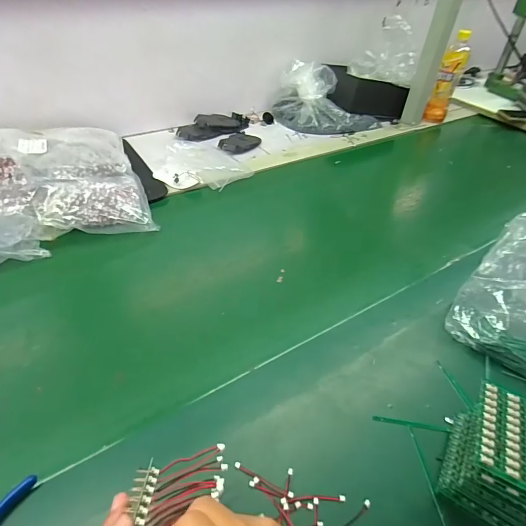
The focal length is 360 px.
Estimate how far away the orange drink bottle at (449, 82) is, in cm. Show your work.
Edge pixels: (465, 29), (433, 122)
Physical span ≈ 26.7 cm
Span in pixels = √((465 − 433)² + (122 − 29)²) = 98 px
Distance from the camera = focal length × physical span / span in pixels = 360 × 26.7 / 98 = 98.1 cm
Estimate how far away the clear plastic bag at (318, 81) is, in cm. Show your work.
Edge pixels: (274, 119), (376, 119)
Physical span ≈ 26.6 cm
Span in pixels = 376 − 274 = 102 px
Distance from the camera = focal length × physical span / span in pixels = 360 × 26.6 / 102 = 93.9 cm
